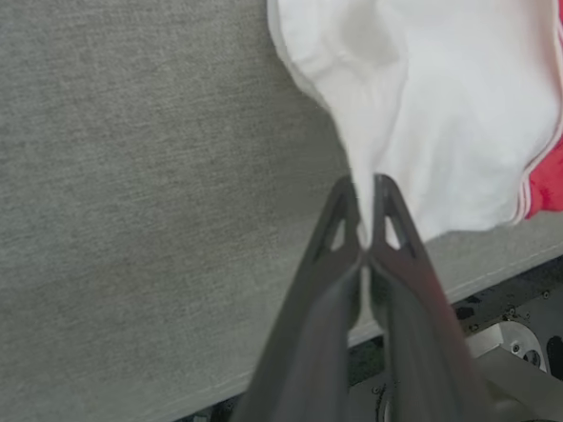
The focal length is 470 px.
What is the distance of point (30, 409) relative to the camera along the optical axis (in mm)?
162

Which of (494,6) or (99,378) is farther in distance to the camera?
(99,378)

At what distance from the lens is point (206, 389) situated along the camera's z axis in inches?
7.03

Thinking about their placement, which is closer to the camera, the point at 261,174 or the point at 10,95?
the point at 10,95

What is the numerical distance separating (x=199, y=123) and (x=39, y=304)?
72 millimetres

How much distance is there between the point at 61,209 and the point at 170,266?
0.120 feet

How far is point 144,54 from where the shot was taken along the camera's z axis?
0.457ft

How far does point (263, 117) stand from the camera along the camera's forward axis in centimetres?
15.3

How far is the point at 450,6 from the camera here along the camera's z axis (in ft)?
0.46

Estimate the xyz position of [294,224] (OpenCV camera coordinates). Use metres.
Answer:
(0.005, 0.004, 0.167)

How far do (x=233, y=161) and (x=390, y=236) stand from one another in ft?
0.26

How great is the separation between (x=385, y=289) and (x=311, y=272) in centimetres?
1.3

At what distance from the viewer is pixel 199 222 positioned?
15.8 cm

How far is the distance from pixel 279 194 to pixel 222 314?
46 mm

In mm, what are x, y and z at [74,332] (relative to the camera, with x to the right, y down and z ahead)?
(-64, 37, 158)

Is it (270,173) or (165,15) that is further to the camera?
(270,173)

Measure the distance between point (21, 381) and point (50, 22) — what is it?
0.11 meters

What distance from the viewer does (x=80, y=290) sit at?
15.4 cm

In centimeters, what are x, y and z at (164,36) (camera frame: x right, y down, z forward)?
(-3.5, -5.2, 13.9)

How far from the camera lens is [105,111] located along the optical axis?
0.463 feet

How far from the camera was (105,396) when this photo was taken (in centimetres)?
16.8
